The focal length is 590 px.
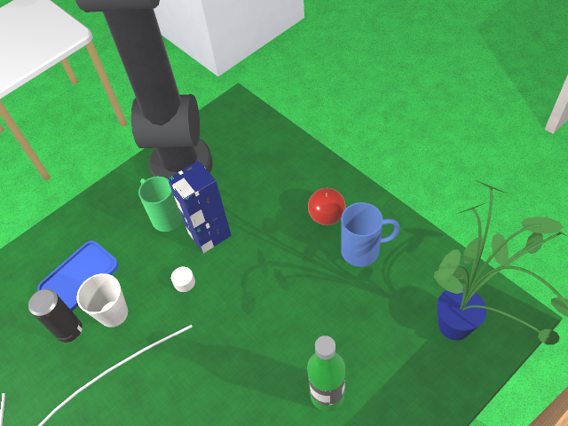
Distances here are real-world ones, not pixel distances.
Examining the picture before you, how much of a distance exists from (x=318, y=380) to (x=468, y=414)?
11.44 inches

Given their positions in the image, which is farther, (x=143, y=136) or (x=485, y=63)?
(x=485, y=63)

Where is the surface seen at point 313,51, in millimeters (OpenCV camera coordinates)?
(130, -713, 2595)

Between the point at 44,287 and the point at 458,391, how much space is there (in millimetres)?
834

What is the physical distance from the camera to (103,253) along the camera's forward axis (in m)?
1.245

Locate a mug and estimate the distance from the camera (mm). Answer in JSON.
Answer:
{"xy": [363, 224], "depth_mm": 1193}

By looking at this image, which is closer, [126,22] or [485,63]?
[126,22]

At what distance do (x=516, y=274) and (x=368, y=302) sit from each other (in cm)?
97.2

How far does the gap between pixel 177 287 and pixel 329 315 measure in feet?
1.000

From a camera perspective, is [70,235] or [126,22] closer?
[126,22]

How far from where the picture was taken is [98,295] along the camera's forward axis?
1148mm

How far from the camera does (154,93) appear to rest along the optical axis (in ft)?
3.667

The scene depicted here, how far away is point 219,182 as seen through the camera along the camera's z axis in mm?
1334

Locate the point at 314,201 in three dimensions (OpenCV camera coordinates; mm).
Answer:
(62, -24, 1204)

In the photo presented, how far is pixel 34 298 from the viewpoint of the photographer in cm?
104.6

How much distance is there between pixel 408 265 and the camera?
117.9cm

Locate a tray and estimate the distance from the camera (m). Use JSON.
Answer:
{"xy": [79, 272], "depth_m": 1.224}

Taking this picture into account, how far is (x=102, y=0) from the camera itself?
93.2 centimetres

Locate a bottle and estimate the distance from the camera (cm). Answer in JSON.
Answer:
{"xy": [327, 375], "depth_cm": 90.1}

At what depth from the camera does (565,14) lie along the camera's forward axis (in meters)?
2.599

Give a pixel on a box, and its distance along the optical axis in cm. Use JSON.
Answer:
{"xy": [201, 206], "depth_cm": 111.5}
